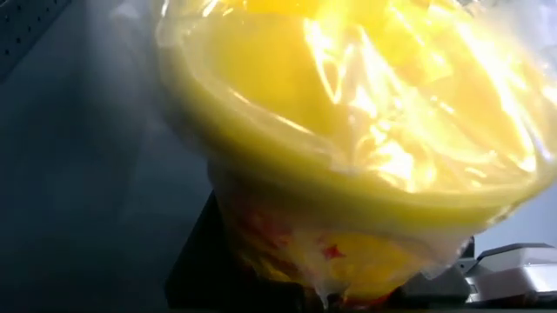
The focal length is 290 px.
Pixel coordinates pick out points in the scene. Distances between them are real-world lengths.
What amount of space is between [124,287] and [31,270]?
0.06 meters

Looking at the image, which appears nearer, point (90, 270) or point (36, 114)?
point (90, 270)

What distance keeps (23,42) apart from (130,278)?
1.062 feet

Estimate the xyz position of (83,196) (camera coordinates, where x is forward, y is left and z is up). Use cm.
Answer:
(23.7, 15.9, -2.8)

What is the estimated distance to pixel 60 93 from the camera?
1.015 feet

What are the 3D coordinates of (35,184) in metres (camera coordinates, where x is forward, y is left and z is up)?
(0.238, 0.199, -0.019)

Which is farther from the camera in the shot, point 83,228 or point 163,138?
point 163,138

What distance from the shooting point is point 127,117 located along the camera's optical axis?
0.30 m

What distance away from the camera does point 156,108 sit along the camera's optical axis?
315 millimetres

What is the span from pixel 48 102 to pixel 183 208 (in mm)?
196

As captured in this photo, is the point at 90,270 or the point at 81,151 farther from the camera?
the point at 81,151

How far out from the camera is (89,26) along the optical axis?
397 mm

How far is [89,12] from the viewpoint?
0.42 metres

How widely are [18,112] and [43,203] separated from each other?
4.82 inches

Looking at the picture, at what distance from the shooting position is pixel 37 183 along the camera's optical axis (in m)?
0.24

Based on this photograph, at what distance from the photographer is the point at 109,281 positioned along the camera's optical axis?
0.670ft

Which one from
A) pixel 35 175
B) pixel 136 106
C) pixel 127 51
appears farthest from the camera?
pixel 127 51

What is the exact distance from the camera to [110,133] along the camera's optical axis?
283 millimetres

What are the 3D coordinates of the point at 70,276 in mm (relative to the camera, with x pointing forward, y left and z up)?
(202, 144, -81)

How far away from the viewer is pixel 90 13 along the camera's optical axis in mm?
420

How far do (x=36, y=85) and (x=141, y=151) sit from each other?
0.511 ft

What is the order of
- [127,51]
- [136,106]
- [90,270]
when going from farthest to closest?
[127,51] > [136,106] > [90,270]

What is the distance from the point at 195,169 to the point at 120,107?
0.12 metres
